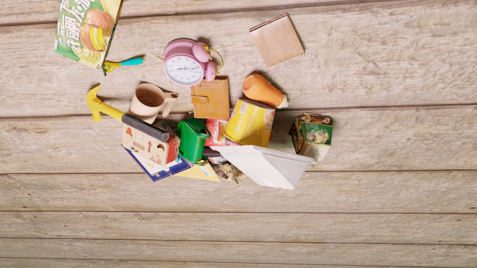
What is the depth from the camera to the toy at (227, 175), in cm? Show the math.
Opposite edges: (213, 166), (245, 177)
Real size across the line of sight ≈ 11.7 cm
Apparent size = √((245 - 213)² + (177 - 166)²) = 34 px
Focal length ≈ 340 px
Depth = focal length × real size / apparent size = 340 × 11.7 / 34 = 117.0 cm
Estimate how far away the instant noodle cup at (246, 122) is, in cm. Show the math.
Opposite edges: (250, 99), (241, 144)
Real size across the line of sight ≈ 13.0 cm
Apparent size = √((250 - 241)² + (144 - 99)²) = 46 px
Depth = focal length × real size / apparent size = 340 × 13.0 / 46 = 96.1 cm
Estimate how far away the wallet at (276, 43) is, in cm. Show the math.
Opposite edges: (267, 21), (284, 61)
Real size across the line of sight ≈ 10.5 cm
Apparent size = √((284 - 267)² + (61 - 21)²) = 43 px
Depth = focal length × real size / apparent size = 340 × 10.5 / 43 = 83.0 cm
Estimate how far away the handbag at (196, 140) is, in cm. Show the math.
Opposite edges: (194, 118), (194, 163)
Real size across the line of sight ≈ 14.0 cm
Apparent size = 163 - 118 = 45 px
Depth = focal length × real size / apparent size = 340 × 14.0 / 45 = 105.8 cm
